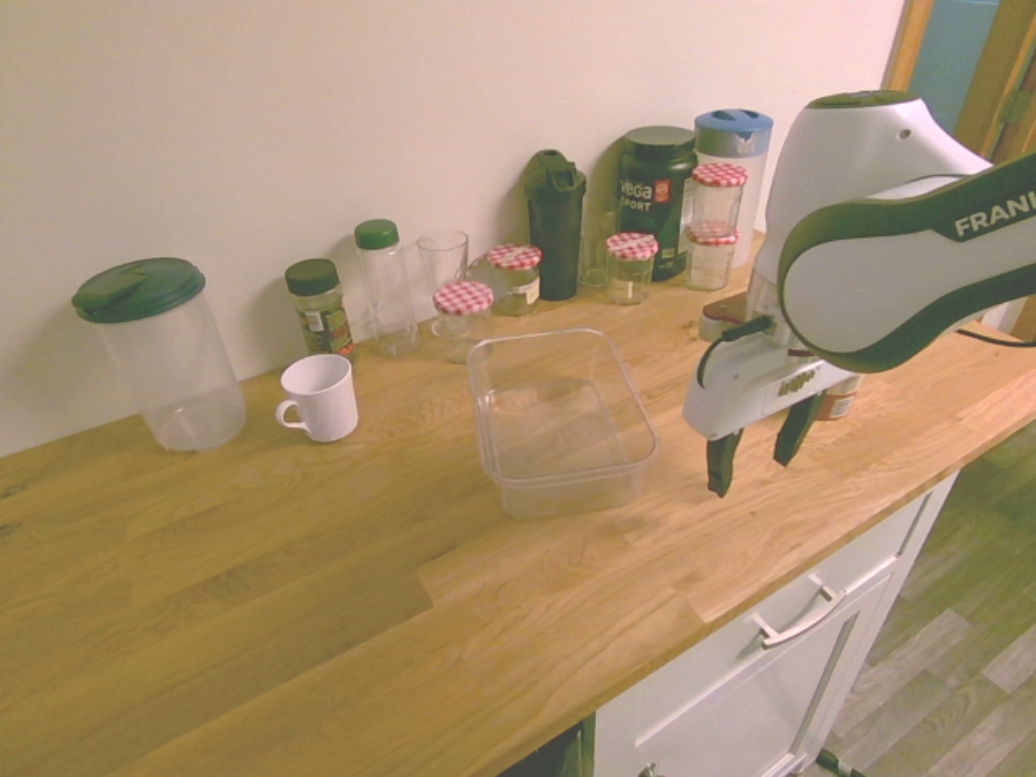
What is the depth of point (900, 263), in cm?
33.1
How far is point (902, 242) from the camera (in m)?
0.330
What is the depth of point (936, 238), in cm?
31.9
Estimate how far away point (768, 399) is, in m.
0.542
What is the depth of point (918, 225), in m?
0.323
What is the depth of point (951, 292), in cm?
32.2
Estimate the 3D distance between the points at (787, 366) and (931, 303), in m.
0.209
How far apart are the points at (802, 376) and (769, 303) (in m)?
0.091
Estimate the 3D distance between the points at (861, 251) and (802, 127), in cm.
14.3
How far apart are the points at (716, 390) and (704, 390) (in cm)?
1.2
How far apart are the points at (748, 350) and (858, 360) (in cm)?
13.5
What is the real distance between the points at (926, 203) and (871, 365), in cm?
9.3
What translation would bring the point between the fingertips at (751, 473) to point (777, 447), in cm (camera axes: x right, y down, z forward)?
3.2, -2.4, 1.4
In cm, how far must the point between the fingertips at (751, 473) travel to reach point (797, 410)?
7.6
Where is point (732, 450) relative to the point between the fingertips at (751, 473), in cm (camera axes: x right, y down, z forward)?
-4.2, -2.9, -6.7
